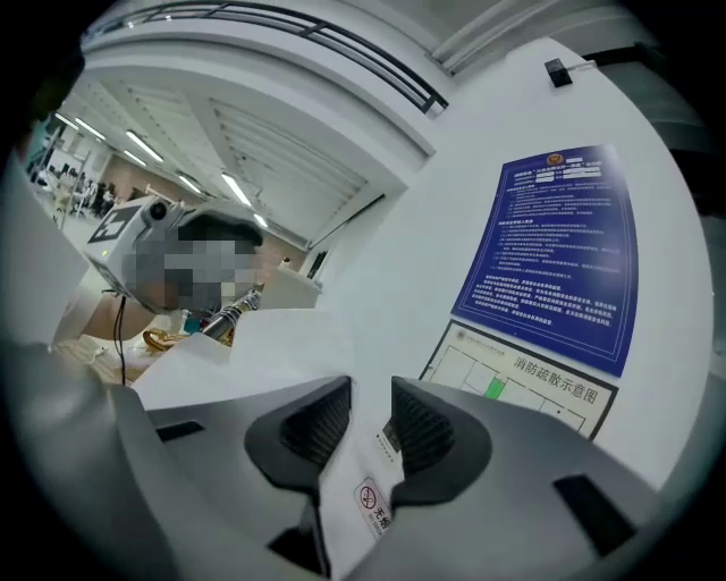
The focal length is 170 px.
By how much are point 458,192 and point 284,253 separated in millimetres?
6174

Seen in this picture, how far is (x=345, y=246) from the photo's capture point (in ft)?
5.298

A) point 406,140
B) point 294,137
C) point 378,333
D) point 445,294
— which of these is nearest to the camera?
point 445,294

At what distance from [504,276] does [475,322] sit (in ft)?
0.333

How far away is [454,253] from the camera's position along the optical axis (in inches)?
15.98

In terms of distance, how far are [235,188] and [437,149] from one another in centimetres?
286.2

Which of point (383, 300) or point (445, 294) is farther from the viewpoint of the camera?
point (383, 300)

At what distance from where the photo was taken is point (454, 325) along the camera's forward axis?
319 millimetres

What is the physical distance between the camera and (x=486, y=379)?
0.222 meters

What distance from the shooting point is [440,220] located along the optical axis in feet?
1.694

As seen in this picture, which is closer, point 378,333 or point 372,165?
point 378,333

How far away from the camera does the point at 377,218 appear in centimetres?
115.8

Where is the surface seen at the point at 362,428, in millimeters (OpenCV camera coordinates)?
(-12, 360, 380)

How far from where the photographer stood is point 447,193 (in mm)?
548

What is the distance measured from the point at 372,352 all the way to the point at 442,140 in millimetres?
1271

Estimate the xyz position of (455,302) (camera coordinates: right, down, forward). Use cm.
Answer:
(18.7, 2.4, 34.0)

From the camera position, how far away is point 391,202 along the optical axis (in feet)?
3.444
